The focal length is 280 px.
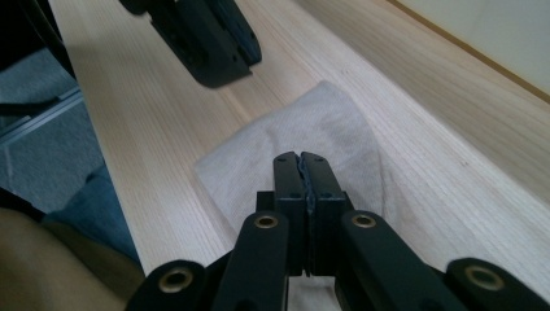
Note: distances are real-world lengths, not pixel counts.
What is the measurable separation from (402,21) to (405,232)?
134mm

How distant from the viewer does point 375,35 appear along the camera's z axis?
17.9 centimetres

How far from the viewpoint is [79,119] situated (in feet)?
3.49

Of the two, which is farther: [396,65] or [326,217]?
[396,65]

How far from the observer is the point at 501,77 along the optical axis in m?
0.15

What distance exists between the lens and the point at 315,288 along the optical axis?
0.385 ft

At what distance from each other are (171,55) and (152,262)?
14.5 cm

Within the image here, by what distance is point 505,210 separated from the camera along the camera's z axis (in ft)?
0.40

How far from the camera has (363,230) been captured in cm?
6.1

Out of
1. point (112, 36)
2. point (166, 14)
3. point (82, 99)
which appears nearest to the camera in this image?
point (166, 14)

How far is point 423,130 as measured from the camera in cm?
14.6

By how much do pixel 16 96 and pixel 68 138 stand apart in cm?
45.1

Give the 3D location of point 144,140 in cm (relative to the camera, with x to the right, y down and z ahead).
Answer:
(-8.2, -0.9, 17.8)

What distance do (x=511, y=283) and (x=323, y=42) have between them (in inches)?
6.57

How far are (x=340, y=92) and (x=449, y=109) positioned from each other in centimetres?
5.8

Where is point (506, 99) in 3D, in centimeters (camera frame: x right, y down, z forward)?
(12.0, -2.9, 14.4)

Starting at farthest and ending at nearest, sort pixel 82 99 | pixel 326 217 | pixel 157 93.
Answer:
1. pixel 82 99
2. pixel 157 93
3. pixel 326 217

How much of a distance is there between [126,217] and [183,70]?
105 millimetres

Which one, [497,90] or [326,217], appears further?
[497,90]

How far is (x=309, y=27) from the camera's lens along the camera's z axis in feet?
0.63

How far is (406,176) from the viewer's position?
0.14 metres

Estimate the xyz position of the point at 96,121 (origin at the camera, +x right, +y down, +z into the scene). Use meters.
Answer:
(-0.123, -0.024, 0.194)

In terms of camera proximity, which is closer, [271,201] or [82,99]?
[271,201]
